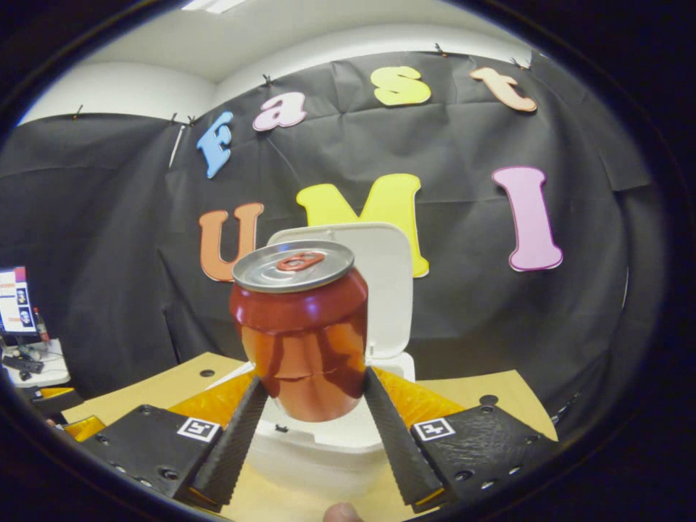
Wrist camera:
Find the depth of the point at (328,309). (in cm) 8.5 centimeters.
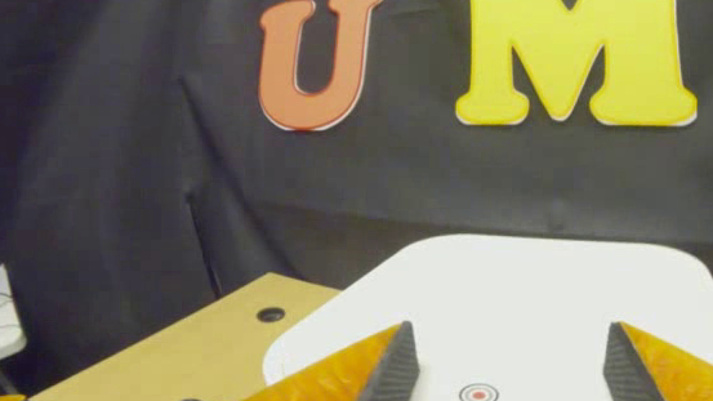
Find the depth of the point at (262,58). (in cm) 83.1 centimeters.
